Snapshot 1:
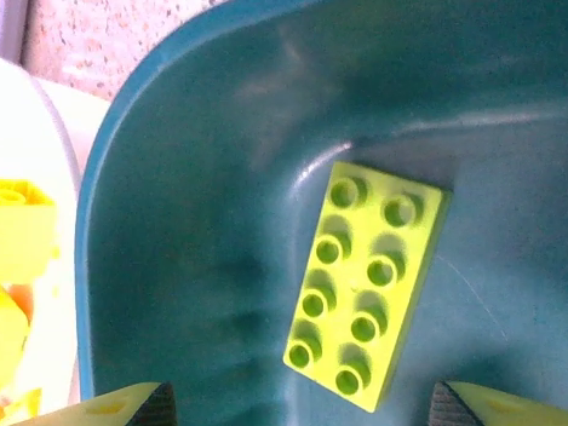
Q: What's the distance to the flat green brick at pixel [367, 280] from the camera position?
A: approx. 12.4cm
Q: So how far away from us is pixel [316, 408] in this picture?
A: approx. 14.8cm
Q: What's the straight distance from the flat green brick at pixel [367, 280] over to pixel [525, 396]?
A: approx. 4.8cm
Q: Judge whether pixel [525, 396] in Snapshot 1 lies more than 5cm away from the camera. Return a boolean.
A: true
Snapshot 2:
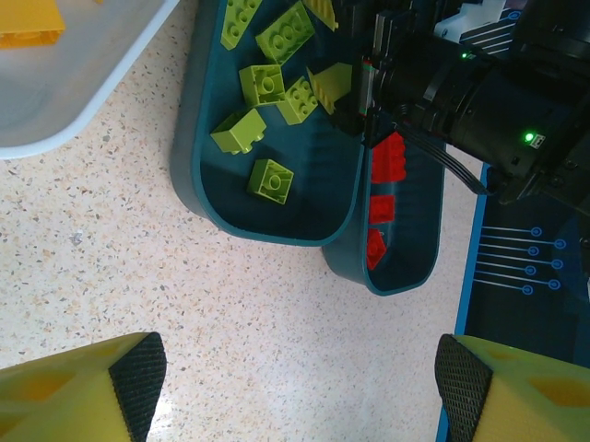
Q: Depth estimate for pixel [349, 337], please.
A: approx. 45.0cm
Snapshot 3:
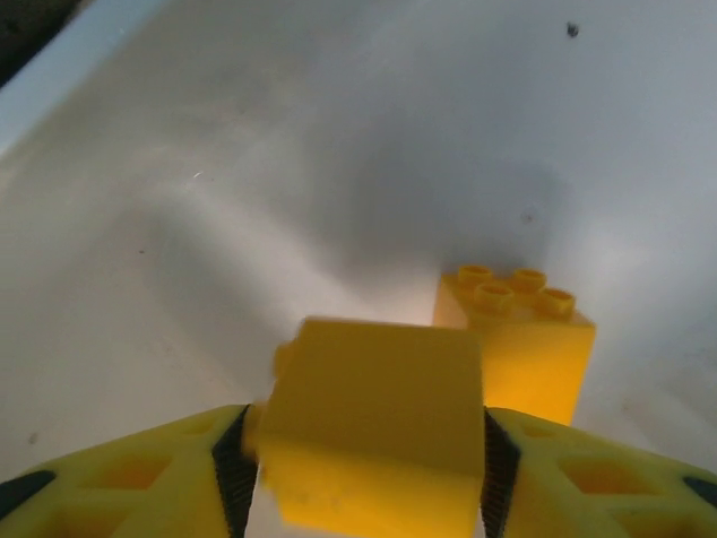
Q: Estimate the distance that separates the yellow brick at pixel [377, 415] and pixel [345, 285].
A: approx. 5.7cm
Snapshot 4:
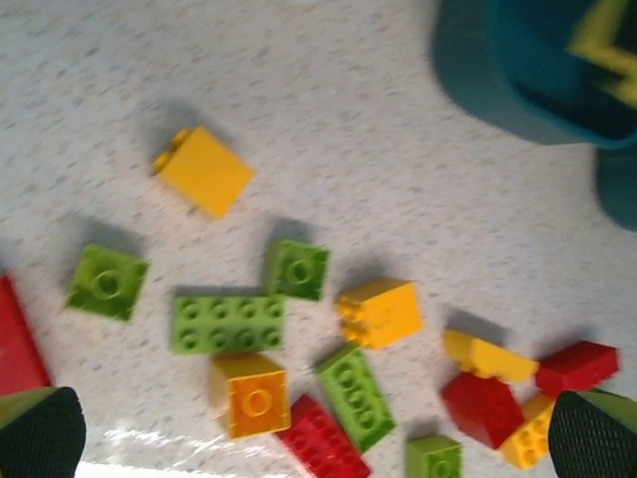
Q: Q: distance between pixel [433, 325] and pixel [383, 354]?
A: approx. 4.5cm
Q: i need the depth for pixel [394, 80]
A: approx. 33.0cm
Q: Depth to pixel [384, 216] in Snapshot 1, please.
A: approx. 12.1cm
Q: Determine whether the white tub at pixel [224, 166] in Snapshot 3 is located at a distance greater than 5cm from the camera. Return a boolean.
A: true
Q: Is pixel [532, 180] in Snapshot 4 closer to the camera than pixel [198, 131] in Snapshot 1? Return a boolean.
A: false
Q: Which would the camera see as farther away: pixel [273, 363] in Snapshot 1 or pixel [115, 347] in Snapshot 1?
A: pixel [273, 363] in Snapshot 1
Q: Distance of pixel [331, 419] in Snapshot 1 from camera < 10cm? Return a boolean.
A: false
